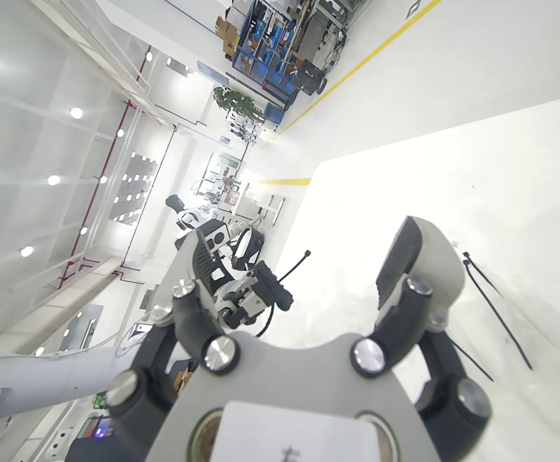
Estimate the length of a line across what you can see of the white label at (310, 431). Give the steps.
Real size ≈ 3.7 cm
Endpoints: (218, 431), (376, 431)
Apparent size = 376 − 218 = 158 px
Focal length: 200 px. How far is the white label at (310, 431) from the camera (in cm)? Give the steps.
Depth = focal length × real size ÷ apparent size = 200 × 3.7 ÷ 158 = 4.7 cm
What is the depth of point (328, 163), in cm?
64.9
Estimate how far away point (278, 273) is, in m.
0.658
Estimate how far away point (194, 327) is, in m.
0.066
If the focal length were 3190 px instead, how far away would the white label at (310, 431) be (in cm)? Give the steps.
Depth = focal length × real size ÷ apparent size = 3190 × 3.7 ÷ 158 = 74.7 cm
